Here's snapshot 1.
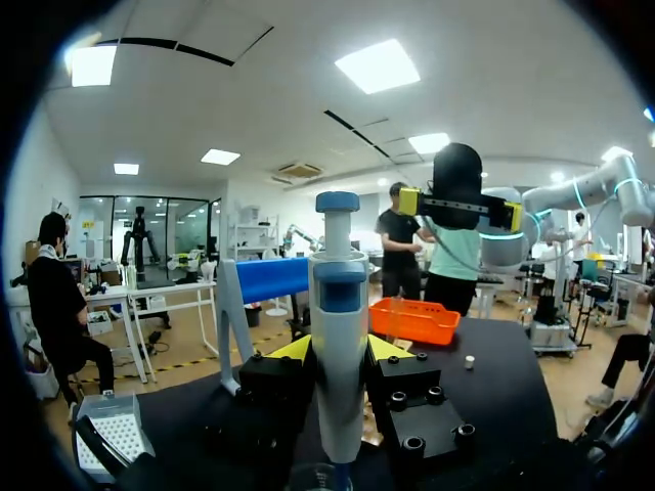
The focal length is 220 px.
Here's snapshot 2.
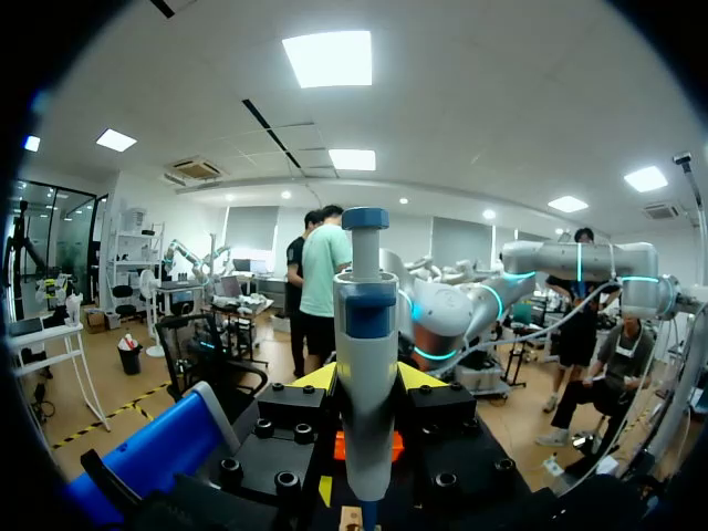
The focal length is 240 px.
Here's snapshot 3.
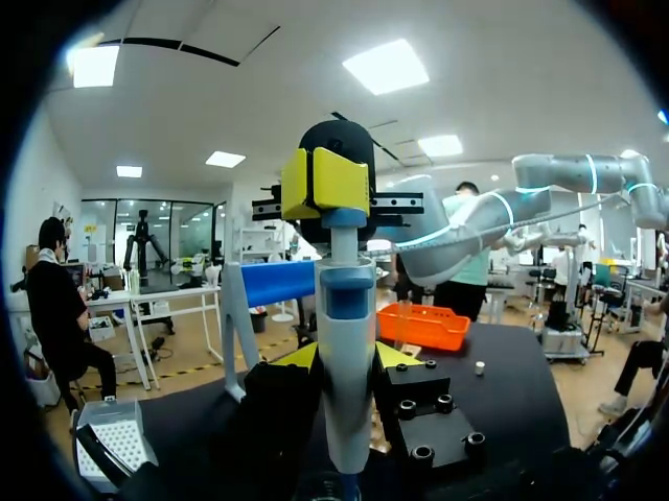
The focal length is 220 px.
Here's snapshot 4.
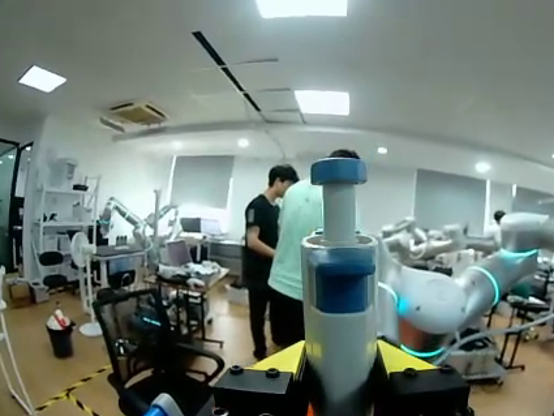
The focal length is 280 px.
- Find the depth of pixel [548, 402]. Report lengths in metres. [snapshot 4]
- 0.90 m
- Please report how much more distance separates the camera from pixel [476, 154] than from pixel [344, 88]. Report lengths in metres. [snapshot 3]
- 1.21 m
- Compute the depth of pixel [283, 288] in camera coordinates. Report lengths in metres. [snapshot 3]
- 0.37 m
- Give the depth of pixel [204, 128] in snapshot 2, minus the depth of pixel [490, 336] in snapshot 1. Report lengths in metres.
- 1.25 m
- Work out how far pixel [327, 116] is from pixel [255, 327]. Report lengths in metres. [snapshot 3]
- 2.72 m
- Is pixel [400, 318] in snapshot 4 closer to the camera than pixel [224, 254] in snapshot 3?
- Yes
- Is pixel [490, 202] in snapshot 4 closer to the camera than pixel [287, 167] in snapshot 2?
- No
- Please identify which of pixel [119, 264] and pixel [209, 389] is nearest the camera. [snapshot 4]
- Pixel [209, 389]
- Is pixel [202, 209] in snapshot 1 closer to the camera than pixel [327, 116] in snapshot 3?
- No
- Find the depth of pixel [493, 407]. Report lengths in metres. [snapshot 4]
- 1.12 m
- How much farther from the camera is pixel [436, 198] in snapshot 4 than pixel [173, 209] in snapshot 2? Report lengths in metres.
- 1.19 m
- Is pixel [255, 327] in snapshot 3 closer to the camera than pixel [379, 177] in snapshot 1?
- Yes
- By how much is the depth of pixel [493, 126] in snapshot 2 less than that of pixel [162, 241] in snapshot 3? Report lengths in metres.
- 2.35 m
